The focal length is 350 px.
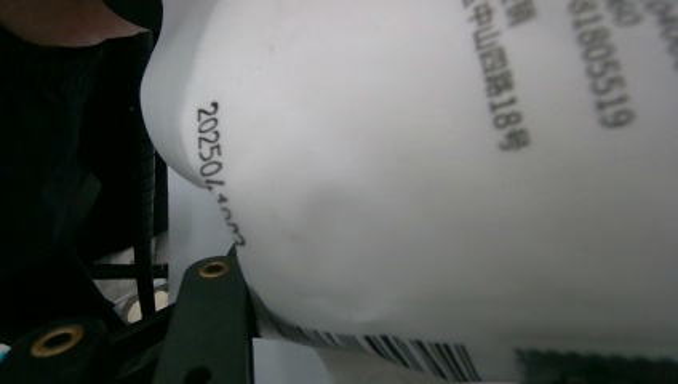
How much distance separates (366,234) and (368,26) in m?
0.04

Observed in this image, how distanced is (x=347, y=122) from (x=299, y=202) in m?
0.02

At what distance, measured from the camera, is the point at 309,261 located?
7.2 centimetres

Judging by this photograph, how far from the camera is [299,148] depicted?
0.224 ft

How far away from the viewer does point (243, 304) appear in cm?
7.4

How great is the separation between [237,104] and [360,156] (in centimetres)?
3.2

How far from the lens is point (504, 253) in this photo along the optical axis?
55mm

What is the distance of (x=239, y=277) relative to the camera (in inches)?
3.25

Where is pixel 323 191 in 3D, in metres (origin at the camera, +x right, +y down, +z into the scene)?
(-0.003, 0.000, 0.066)

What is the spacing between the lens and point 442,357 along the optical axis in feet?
0.22

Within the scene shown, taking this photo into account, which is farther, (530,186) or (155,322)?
(155,322)

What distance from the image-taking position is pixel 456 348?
6.4 cm

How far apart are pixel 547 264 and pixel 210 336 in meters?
0.06

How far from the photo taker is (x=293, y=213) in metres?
0.07

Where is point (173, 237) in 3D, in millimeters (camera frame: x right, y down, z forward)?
(-130, 36, 273)

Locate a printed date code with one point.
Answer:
(215,172)
